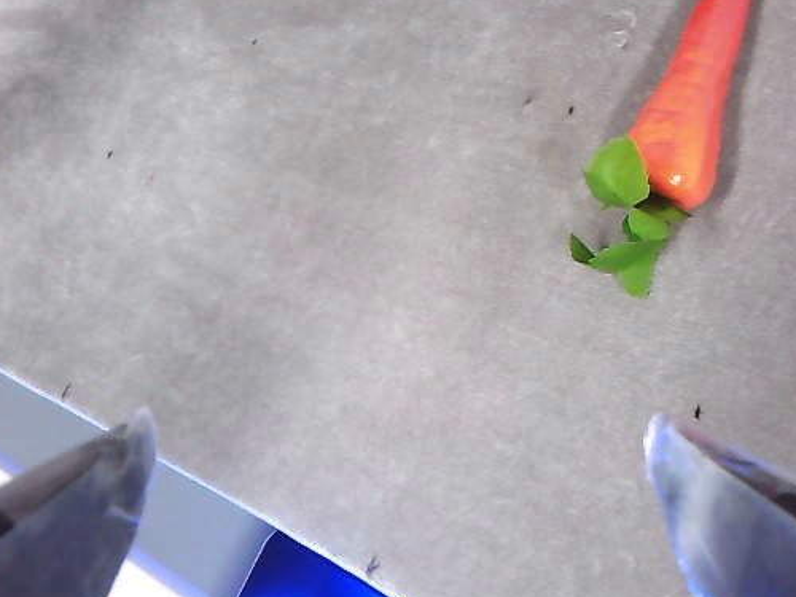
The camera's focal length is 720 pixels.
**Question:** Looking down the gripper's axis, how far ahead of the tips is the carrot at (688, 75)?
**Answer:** about 23 centimetres

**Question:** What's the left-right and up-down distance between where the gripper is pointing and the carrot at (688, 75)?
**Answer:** right: 13 centimetres / up: 5 centimetres

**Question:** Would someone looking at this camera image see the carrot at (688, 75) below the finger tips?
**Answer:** no

